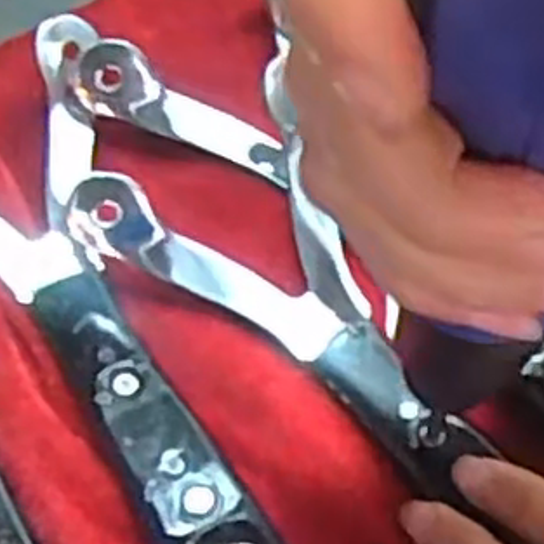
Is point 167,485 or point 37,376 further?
point 37,376

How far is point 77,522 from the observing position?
12.13 inches

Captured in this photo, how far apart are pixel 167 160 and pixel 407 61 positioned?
0.22 m

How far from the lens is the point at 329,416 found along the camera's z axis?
12.73 inches

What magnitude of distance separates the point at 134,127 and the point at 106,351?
3.10 inches

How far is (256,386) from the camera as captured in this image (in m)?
0.33

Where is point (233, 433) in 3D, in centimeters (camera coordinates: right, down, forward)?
(-1.1, 4.6, 32.2)

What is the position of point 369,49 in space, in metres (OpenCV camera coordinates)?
(0.013, -0.029, 0.149)

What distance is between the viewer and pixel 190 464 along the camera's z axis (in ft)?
1.00

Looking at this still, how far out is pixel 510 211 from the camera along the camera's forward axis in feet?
0.55

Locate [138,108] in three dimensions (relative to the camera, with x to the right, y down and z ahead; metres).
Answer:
(-0.042, -0.052, 0.361)

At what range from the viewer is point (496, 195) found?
0.17 metres

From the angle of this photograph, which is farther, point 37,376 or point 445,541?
point 37,376

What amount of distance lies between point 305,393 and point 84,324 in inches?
2.68

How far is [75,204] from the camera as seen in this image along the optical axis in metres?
0.33

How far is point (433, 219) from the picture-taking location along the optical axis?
169mm

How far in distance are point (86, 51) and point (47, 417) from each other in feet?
0.39

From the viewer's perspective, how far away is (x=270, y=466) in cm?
31.7

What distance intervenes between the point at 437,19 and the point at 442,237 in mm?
36

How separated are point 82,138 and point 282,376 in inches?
4.05

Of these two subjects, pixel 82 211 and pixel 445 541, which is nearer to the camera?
pixel 445 541
